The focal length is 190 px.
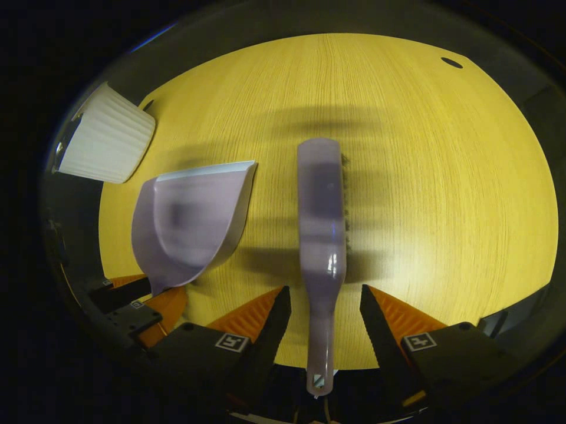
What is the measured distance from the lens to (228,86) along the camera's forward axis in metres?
0.233

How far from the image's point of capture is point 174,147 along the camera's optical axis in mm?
240

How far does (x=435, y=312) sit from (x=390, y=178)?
17.5 cm

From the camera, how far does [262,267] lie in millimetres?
180

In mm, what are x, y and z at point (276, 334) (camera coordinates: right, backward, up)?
(-8, -95, -86)

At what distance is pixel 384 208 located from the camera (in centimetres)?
15.7

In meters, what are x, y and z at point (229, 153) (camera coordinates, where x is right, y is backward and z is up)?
(-0.065, -0.206, 0.077)

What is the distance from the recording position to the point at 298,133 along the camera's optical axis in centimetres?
18.7

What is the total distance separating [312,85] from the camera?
0.636 feet

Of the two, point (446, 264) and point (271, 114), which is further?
point (271, 114)

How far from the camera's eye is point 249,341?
0.067 m

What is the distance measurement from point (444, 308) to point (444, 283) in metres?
0.037

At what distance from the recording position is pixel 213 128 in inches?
8.76

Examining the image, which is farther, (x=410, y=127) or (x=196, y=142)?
(x=196, y=142)

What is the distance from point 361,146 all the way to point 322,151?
0.201 ft

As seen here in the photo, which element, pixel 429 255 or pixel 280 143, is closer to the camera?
pixel 429 255

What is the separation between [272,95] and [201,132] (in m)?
0.111

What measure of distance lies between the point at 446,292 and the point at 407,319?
0.379 feet

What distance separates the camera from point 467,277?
11.8cm

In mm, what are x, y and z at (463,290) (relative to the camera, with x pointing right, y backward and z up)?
(191, -116, -100)

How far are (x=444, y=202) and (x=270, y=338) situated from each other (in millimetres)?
204
